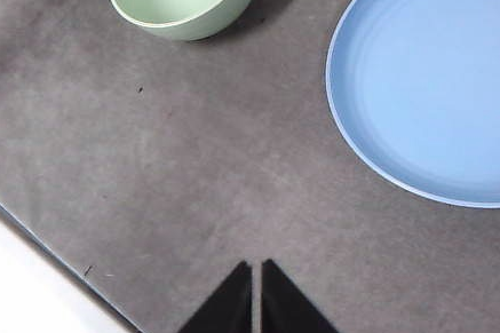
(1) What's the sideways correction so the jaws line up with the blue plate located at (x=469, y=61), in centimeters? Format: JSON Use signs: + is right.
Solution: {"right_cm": 14.7}
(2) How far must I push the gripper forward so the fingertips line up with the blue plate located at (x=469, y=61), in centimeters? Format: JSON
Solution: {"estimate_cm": 24.9}
